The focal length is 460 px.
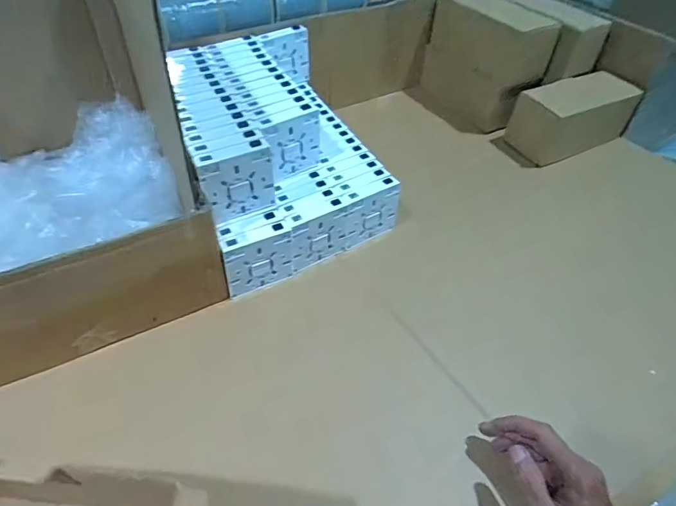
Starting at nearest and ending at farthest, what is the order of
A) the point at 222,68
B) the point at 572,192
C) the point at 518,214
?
1. the point at 222,68
2. the point at 572,192
3. the point at 518,214

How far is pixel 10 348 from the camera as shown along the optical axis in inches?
17.91

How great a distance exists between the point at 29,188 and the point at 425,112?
67.1 centimetres

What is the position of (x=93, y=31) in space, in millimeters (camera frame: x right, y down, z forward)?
(-305, -276, 574)

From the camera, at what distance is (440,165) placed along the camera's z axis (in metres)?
0.91

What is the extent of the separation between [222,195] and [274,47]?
32.4 centimetres

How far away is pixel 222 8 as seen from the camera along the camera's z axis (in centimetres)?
252.4

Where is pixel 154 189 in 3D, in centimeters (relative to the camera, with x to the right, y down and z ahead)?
(-22.9, -7.9, 57.3)

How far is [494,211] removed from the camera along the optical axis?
89.2 centimetres

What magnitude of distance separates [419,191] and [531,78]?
292mm

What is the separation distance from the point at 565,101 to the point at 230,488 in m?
0.93

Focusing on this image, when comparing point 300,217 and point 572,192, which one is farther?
point 572,192

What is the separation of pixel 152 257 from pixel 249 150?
0.510ft

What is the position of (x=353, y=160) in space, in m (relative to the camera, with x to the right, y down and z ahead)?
(0.021, -0.131, 0.651)

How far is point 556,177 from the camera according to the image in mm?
779

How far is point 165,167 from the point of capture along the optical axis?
0.59 metres

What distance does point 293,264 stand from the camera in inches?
23.71

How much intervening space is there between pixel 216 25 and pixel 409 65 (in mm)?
2027

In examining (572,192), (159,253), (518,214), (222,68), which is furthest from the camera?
(518,214)

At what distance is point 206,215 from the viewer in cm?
47.6

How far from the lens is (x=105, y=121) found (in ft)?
2.04

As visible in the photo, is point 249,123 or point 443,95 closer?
point 249,123

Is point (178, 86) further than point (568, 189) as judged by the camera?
No
